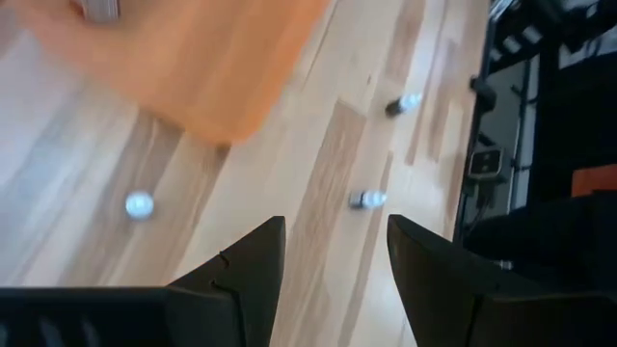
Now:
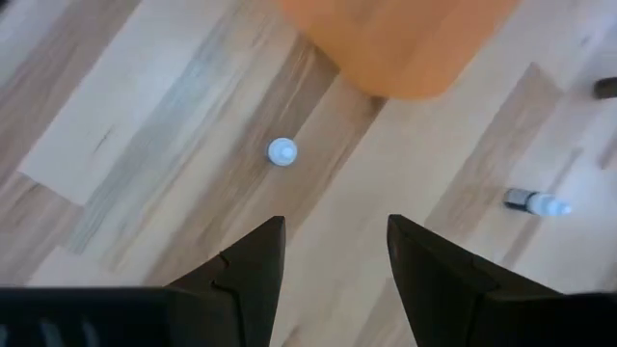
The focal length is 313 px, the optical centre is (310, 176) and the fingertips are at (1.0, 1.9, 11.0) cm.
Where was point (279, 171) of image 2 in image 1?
[145, 225]
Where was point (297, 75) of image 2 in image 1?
[146, 141]
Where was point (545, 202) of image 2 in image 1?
[370, 197]
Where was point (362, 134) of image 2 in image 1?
[215, 178]
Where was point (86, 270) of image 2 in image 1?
out of view
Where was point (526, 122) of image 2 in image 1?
[346, 144]
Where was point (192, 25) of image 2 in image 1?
[29, 117]
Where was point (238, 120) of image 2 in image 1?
[95, 189]
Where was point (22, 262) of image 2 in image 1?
out of view
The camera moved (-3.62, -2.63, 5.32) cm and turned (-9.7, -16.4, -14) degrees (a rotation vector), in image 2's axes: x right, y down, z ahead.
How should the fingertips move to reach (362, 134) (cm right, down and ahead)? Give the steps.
In image 1: (215, 178)
Lens distortion: small
Corrected for the turn = (215, 178) rotated by (9.7, 16.4, 14) degrees = (315, 114)
Parallax in x = 315 - 362 = -47 px
Pixels from centre = 315 - 310 = 5 px
Depth = (focal length · move right - pixels from centre · move ahead) / parallax = (313 · (-3.62) - 5 · 5.32) / (-47) = (-1133.06 - 26.6) / (-47) = -1159.66 / (-47) = 24.7 cm
Right of the camera = (x - centre x) · depth / focal length = (362 - 310) · 24.7 / 313 = 4.1 cm
Down from the camera = (y - centre y) · depth / focal length = (134 - 176) · 24.7 / 313 = -3.3 cm
Offset = (right, down, depth) - fingertips = (4.1, -3.3, 24.7) - (1.0, 1.9, 11.0) = (3.1, -5.2, 13.7) cm
Between the fingers? no
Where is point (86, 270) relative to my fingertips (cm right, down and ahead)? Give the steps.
In image 1: out of view, so can't triangulate
Depth by eye ≈ 21.2 cm
Right of the camera ≈ -15.4 cm
Down from the camera ≈ 6.5 cm
Offset = (right, down, depth) - fingertips = (-15.4, 6.5, 21.2) - (1.0, 1.9, 11.0) = (-16.4, 4.6, 10.2) cm
Between the fingers? no
